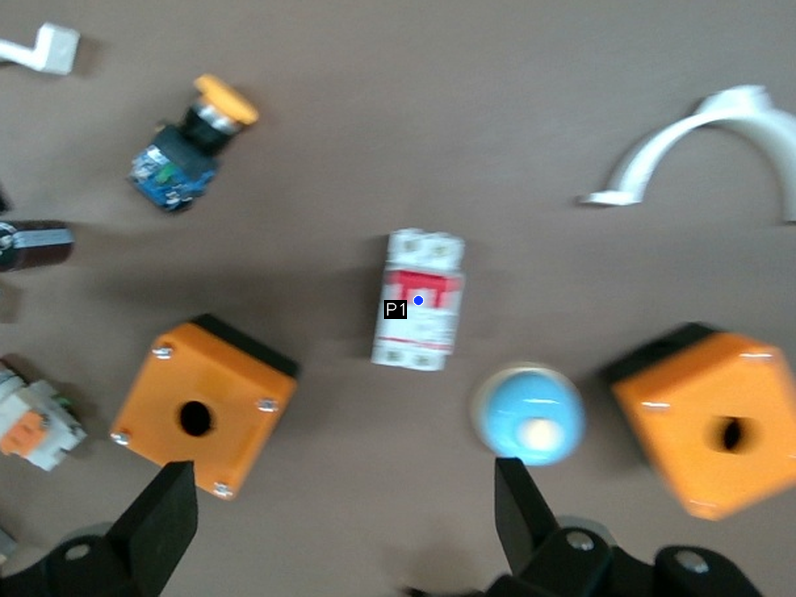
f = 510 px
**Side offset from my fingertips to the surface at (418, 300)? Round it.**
right: 3 cm

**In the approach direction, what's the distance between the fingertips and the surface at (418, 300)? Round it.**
10 cm

